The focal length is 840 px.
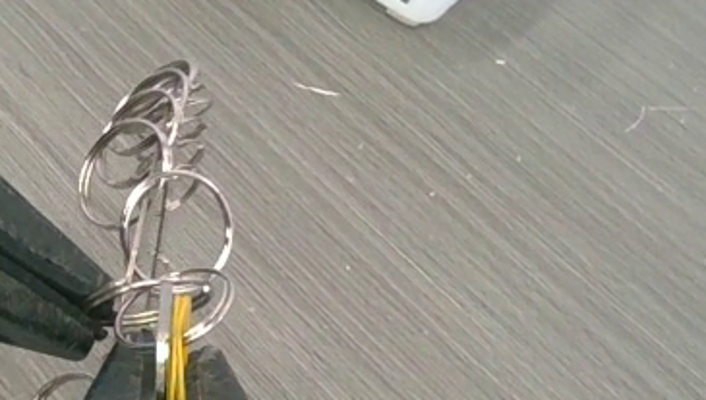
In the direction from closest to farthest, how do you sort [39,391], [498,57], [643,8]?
[39,391], [498,57], [643,8]

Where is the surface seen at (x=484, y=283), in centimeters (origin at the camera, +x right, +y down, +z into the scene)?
(5.9, 3.9, 40.7)

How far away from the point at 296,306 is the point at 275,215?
0.163ft

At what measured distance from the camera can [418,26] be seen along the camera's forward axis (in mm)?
518

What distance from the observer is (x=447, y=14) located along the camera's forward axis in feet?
1.753

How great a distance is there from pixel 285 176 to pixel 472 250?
96 millimetres

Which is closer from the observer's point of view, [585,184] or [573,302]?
[573,302]

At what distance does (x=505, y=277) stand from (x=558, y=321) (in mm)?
31

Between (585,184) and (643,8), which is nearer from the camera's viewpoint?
(585,184)

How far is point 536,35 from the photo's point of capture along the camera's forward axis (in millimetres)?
547

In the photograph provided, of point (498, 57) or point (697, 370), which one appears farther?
point (498, 57)

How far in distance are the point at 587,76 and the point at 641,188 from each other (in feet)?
0.283

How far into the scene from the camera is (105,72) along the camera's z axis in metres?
0.416

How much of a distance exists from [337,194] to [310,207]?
0.017m

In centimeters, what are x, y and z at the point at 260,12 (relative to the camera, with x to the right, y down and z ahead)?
(-5.4, -10.6, 48.3)

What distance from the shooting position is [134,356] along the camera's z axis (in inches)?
4.97

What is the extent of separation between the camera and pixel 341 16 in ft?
1.651

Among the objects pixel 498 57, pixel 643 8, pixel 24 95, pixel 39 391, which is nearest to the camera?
pixel 39 391

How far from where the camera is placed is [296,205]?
0.400 meters

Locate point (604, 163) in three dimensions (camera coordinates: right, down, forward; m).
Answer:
(0.133, -0.019, 0.490)

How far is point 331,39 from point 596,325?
208 millimetres

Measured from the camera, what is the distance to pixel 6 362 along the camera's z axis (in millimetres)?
302

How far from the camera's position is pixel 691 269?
45.7 centimetres
